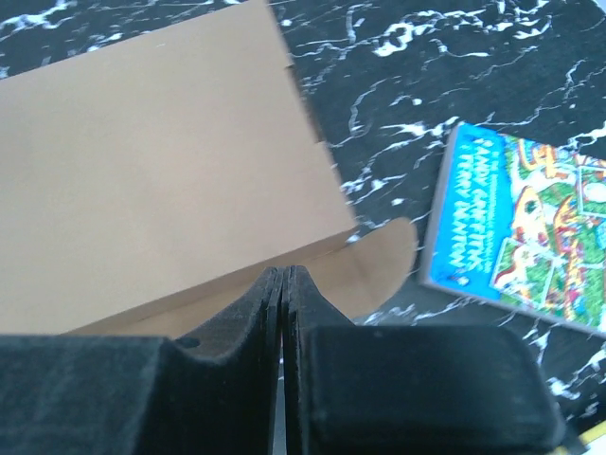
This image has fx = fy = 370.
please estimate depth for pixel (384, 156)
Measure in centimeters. 30.6 cm, roughly.
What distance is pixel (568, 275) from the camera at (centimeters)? Approximately 25.9 cm.
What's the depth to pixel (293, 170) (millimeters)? It's roughly 238 mm from the lens.
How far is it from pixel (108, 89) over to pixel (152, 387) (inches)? Somewhere around 10.6 in.
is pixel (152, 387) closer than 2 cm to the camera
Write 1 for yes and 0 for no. 0
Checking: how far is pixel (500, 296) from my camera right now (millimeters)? Estimated at 255 mm.
